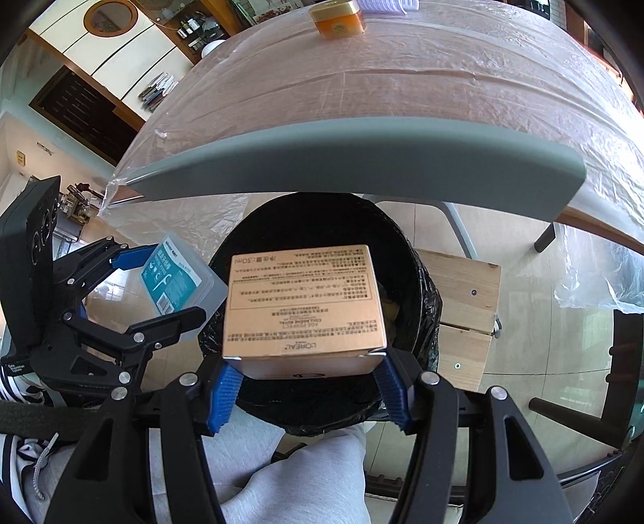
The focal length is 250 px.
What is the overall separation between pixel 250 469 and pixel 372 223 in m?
0.34

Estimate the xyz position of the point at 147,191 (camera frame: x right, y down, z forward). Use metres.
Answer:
(-0.143, -0.071, 0.176)

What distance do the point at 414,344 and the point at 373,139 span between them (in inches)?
5.87

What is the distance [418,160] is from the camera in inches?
3.10

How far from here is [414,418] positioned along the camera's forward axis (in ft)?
0.21

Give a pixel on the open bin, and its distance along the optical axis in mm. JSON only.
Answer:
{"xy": [414, 282], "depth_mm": 187}

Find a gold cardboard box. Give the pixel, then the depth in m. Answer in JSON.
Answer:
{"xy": [303, 302], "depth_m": 0.102}

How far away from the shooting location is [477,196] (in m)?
0.08

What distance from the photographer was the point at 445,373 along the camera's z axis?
1.150ft

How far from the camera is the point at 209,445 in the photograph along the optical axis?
23.7cm

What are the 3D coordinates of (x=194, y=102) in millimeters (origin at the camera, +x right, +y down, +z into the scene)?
(-132, -192, 211)

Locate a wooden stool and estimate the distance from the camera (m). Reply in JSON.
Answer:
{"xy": [463, 306], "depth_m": 0.371}

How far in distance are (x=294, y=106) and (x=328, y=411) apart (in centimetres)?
23.2

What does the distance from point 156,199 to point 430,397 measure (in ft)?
0.81

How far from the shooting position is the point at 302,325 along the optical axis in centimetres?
9.8

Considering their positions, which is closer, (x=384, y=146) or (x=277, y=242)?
(x=384, y=146)

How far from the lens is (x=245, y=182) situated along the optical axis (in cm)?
13.1

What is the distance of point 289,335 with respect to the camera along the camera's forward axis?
0.10 m

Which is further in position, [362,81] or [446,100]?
[362,81]

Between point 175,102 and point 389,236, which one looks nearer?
point 389,236
